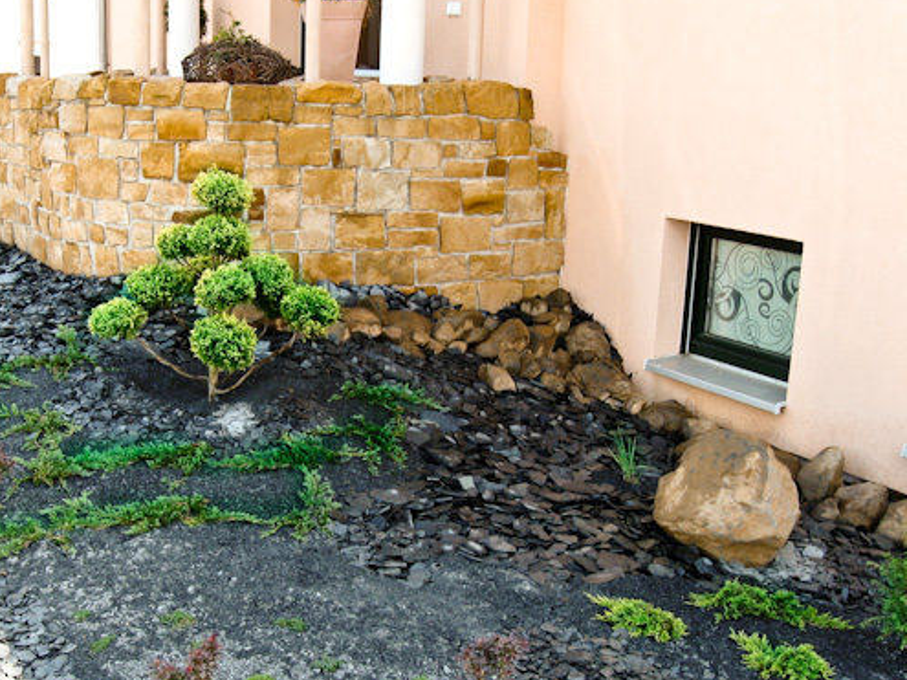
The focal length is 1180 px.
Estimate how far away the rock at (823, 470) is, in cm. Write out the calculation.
Edge pixels: (822, 449), (822, 500)
Physical size ≈ 28.0 cm
Size in the image = 500 − 449 = 51 px
Depth = focal length × physical size ÷ size in the image = 1180 × 28.0 ÷ 51 = 647.8 cm
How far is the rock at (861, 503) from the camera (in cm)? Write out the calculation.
Edge pixels: (834, 498), (889, 498)
Physical size ≈ 29.4 cm
Size in the image = 889 − 834 = 55 px
Depth = focal length × physical size ÷ size in the image = 1180 × 29.4 ÷ 55 = 630.8 cm
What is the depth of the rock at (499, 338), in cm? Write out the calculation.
Edge pixels: (475, 348), (529, 332)
Physical size ≈ 40.1 cm
Size in the image = √((529 − 475)² + (348 − 332)²) = 56 px
Depth = focal length × physical size ÷ size in the image = 1180 × 40.1 ÷ 56 = 845.0 cm
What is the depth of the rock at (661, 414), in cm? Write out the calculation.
Edge pixels: (637, 414), (691, 414)
Physical size ≈ 34.3 cm
Size in the image = 691 − 637 = 54 px
Depth = focal length × physical size ÷ size in the image = 1180 × 34.3 ÷ 54 = 749.5 cm
